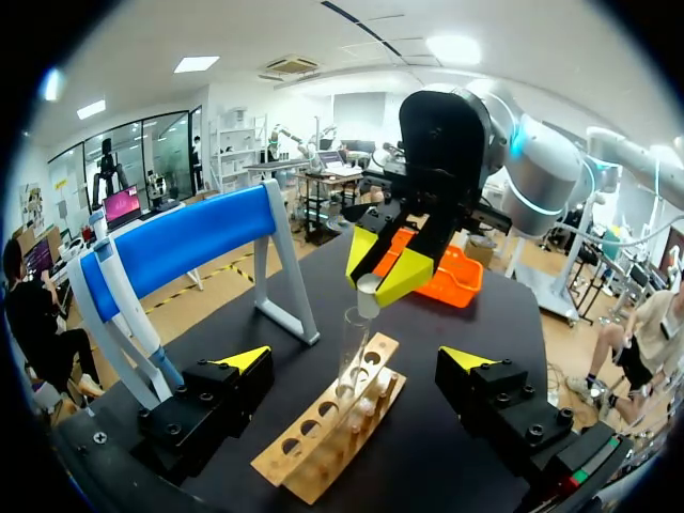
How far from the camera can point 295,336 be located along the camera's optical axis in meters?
0.40

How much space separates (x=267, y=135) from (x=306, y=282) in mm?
4893

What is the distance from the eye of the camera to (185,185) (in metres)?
4.11

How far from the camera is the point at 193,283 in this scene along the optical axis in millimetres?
1675

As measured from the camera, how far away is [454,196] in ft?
0.51

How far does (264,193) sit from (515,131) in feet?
1.12

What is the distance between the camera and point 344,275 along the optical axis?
582 millimetres

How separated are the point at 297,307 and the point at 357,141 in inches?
219.11

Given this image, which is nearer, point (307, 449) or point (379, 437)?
point (307, 449)

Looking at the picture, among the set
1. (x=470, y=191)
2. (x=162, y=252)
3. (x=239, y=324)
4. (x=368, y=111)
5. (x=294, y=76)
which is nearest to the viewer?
(x=470, y=191)

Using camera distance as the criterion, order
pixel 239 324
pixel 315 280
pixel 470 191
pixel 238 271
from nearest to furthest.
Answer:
pixel 470 191, pixel 239 324, pixel 315 280, pixel 238 271

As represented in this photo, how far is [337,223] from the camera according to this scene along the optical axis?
2693mm

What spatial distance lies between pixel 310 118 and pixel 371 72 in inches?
99.04

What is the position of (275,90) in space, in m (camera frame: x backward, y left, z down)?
(-3.803, 1.775, -4.046)

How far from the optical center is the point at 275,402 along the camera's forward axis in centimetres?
28.2

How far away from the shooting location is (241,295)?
48.2cm

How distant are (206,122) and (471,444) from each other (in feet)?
17.04

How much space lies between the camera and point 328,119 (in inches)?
210.58

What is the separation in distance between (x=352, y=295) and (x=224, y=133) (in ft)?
15.37

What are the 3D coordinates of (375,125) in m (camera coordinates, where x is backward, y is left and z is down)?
(-4.836, -0.568, -3.509)

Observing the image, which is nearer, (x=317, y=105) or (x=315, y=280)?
(x=315, y=280)

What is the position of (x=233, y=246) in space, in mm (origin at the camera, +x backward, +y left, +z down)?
(-251, 146, -25)

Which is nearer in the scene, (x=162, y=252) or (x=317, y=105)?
(x=162, y=252)
